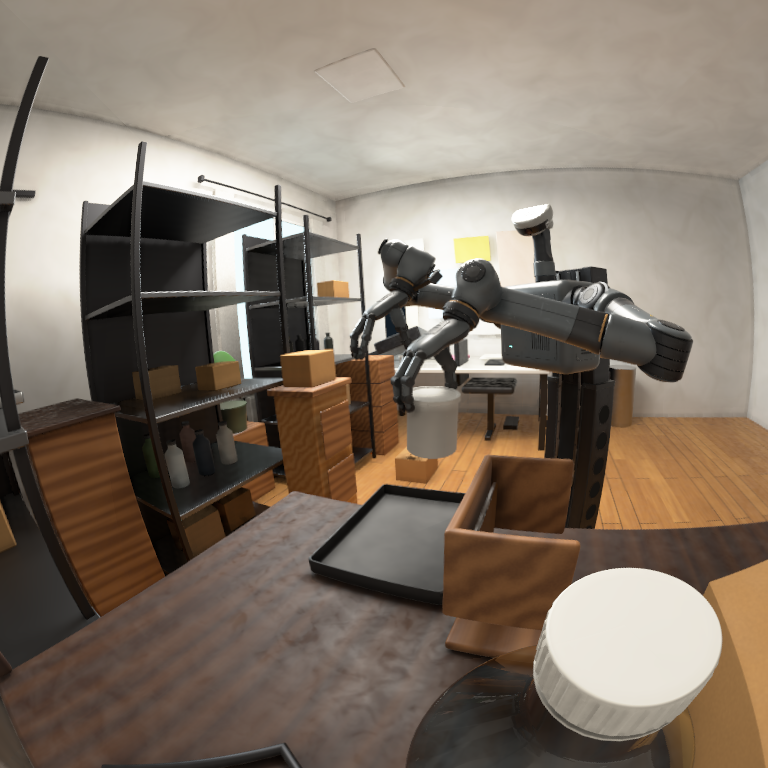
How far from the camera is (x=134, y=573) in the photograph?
3.403 ft

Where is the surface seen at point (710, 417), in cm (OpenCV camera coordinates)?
(388.0, 39.8, 296.0)

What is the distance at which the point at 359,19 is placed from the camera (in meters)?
1.20

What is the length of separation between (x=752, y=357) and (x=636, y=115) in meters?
3.08

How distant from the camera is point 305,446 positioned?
1670 millimetres

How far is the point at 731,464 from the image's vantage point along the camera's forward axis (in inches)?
73.86

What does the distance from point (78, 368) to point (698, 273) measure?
5727 mm

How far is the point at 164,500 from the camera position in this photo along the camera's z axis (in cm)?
128.1

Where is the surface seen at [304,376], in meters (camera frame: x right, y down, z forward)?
(-0.375, -0.035, 1.654)

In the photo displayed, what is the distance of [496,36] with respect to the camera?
1.30 meters

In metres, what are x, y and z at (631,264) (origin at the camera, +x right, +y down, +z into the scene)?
(2.740, -1.323, 3.127)

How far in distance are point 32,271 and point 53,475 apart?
4.931ft

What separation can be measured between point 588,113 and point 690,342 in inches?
115.82

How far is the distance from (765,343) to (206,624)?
4.98 m

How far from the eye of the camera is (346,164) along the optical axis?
128.61 inches

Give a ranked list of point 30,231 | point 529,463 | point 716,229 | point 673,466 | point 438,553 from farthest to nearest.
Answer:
point 716,229, point 673,466, point 30,231, point 438,553, point 529,463

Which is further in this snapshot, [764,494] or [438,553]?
[764,494]

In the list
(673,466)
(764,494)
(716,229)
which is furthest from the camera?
(716,229)

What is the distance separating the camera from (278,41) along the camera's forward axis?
1295 mm

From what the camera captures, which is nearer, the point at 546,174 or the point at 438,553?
the point at 438,553

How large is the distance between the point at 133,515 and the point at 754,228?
5.78 m

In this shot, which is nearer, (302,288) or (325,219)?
(302,288)

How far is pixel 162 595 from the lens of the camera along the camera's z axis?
0.45 m
